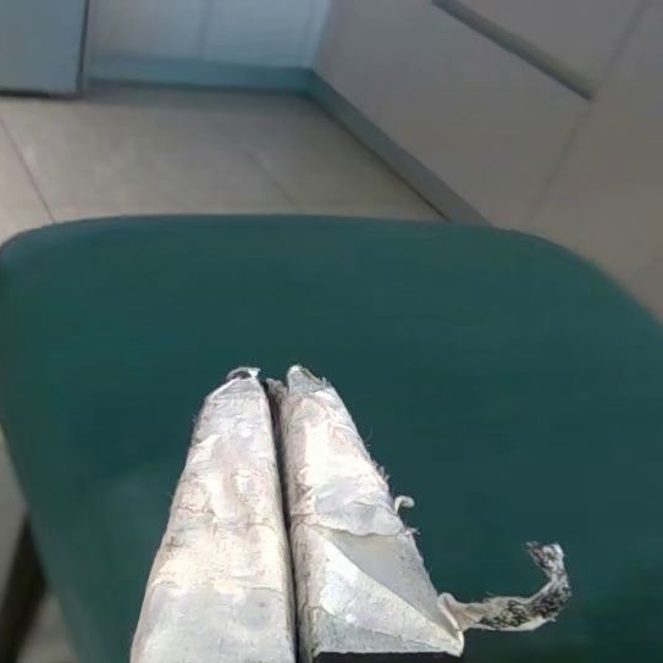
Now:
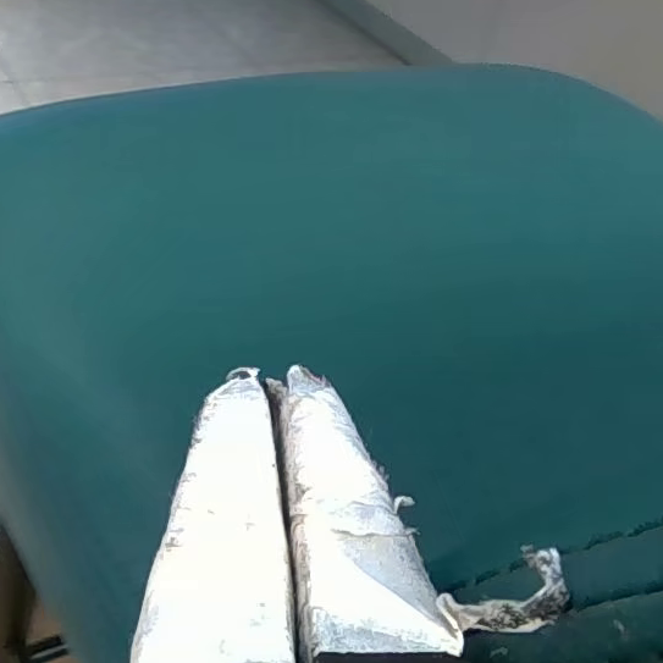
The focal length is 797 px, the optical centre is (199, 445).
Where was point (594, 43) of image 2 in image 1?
[655, 240]
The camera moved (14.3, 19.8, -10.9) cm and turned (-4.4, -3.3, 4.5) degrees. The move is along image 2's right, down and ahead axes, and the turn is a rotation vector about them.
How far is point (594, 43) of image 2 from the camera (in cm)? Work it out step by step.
Same point in image 1: (655, 240)
Lens distortion: too large to triangulate
Estimated depth: about 145.6 cm
